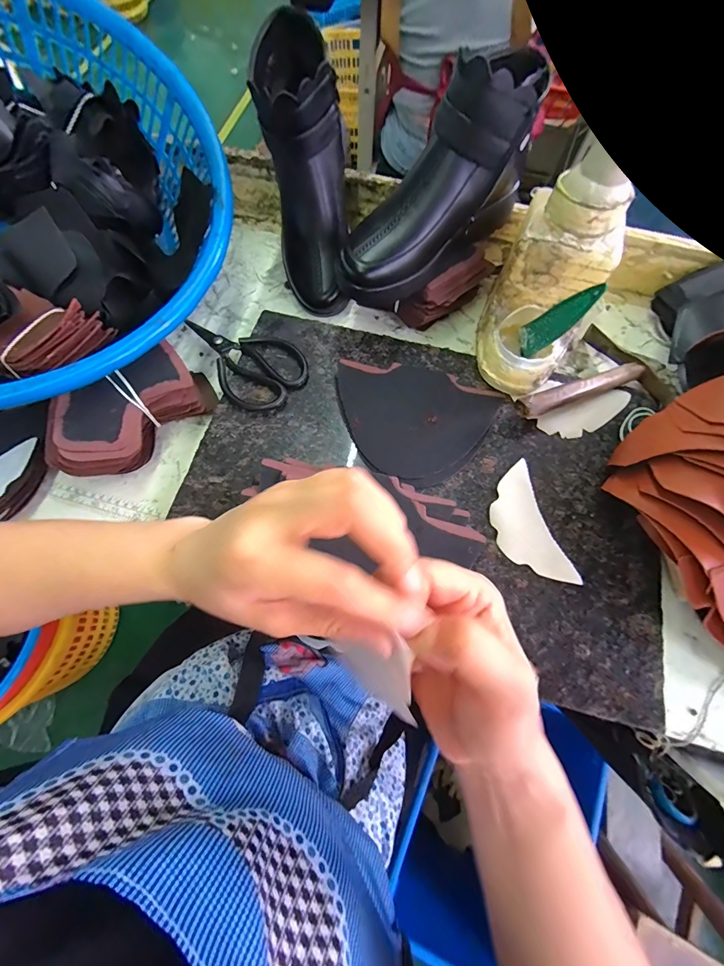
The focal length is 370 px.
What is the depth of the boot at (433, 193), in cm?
37.3
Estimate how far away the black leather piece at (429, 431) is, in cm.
41.9
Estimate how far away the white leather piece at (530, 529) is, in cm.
37.9
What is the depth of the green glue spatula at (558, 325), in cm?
36.8
